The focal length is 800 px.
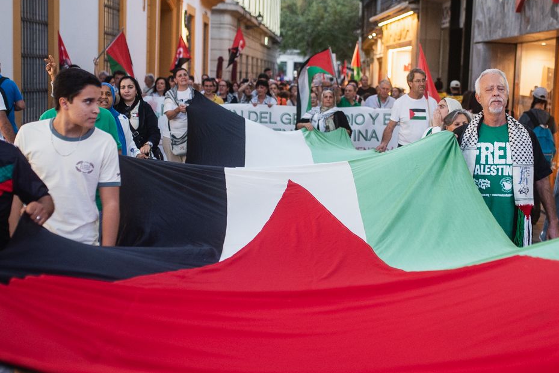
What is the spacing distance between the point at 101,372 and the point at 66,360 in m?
0.17

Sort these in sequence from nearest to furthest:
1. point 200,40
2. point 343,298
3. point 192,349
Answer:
point 192,349 < point 343,298 < point 200,40

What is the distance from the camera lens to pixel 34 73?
44.4 ft

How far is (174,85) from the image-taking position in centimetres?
982

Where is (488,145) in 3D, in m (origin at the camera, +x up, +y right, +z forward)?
(0.27, 1.37, 5.18)

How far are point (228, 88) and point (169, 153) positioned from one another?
8595mm

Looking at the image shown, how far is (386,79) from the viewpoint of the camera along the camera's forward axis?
1482 cm

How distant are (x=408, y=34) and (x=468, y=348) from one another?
1113 inches

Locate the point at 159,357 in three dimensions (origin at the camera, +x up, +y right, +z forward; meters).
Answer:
(-0.63, -0.44, 2.95)

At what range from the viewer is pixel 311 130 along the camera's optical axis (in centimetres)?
885

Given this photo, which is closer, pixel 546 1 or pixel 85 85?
pixel 85 85

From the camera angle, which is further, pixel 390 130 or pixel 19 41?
pixel 19 41

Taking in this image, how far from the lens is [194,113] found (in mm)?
9146

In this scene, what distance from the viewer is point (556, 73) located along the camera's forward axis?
14.0 meters

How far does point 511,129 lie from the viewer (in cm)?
516

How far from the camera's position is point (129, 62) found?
11.7 metres

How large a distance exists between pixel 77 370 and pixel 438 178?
10.2 ft

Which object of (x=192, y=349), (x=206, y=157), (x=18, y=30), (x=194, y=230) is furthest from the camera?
(x=18, y=30)

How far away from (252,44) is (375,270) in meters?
43.3

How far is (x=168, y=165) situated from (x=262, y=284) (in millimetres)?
1638

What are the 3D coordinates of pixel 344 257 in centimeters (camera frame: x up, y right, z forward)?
(-41, 38, 464)

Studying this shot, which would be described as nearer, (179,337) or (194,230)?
(179,337)

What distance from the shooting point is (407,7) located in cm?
2816
